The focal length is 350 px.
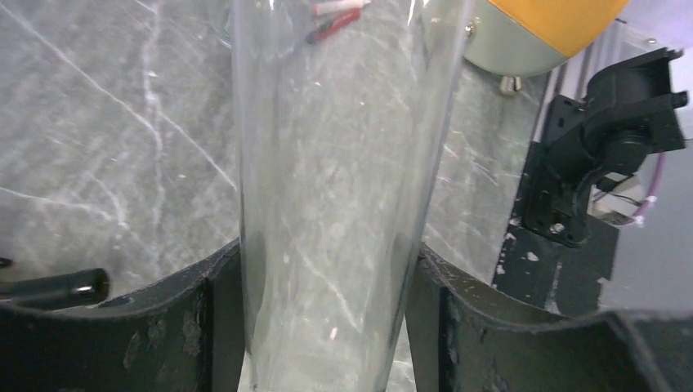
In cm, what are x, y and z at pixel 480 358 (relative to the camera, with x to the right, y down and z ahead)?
(2.6, 3.1, 6.8)

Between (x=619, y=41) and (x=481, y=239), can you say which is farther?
(x=619, y=41)

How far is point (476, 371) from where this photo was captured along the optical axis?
0.229 ft

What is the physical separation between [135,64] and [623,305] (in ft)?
2.031

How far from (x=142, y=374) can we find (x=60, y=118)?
443 mm

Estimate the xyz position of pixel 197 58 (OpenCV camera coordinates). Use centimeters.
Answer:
(-18.2, -17.2, 43.1)

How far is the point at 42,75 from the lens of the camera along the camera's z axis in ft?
1.313

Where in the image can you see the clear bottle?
(327, 163)

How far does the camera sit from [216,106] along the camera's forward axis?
410 mm

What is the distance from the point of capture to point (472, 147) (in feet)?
1.406

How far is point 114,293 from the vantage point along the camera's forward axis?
12.98 inches

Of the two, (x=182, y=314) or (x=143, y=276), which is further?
(x=143, y=276)

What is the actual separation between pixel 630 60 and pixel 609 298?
243mm

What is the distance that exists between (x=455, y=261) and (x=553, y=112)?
0.245m

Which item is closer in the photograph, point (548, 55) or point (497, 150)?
point (548, 55)

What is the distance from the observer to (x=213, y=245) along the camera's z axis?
1.165 feet

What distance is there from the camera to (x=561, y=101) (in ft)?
1.504

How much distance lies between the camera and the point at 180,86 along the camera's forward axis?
16.33 inches
